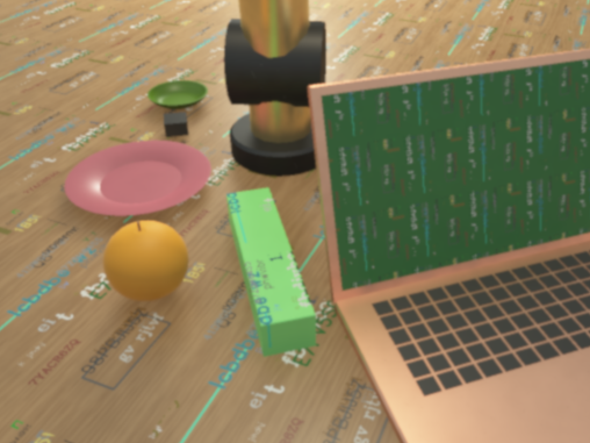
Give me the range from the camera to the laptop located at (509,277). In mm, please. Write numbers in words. five hundred ninety-two millimetres
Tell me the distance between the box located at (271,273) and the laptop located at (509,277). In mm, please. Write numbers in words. two hundred thirty-six millimetres
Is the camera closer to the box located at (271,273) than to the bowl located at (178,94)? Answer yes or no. yes
